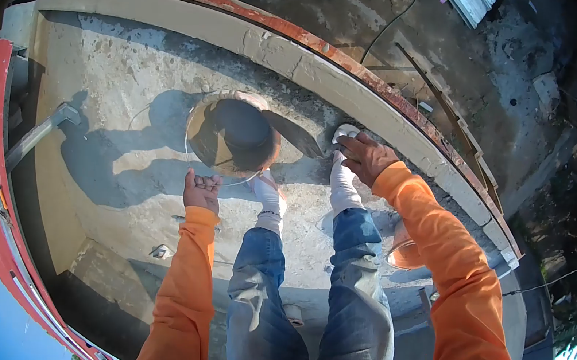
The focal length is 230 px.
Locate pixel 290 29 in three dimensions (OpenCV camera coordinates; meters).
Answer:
(0.007, -0.368, 0.457)

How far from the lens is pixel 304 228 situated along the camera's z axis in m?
1.01

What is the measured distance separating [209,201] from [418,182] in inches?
15.80

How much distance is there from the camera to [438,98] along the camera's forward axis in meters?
1.70

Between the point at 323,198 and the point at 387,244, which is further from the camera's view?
the point at 387,244

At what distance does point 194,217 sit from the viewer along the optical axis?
39.0 centimetres

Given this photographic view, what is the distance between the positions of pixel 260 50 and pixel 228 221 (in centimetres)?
82.4

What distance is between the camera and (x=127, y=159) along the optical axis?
34.19 inches

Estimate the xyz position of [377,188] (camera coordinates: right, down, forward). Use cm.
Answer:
(14.3, 1.2, 34.1)

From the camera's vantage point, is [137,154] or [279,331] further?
[137,154]

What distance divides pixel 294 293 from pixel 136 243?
4.450 feet

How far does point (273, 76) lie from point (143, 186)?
2.862ft

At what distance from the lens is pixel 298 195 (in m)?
0.87

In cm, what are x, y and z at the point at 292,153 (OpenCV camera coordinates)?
(1.3, -8.9, 75.8)

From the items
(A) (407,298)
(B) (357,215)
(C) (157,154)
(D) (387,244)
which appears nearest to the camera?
(B) (357,215)

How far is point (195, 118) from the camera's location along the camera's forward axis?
532mm

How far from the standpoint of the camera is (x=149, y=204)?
3.550ft

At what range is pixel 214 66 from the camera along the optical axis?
58.3 cm

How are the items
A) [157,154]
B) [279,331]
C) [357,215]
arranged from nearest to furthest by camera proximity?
[279,331]
[357,215]
[157,154]

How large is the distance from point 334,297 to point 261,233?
0.29m

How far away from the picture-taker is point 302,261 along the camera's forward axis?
121.5cm

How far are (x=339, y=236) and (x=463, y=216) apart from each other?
2.487 ft
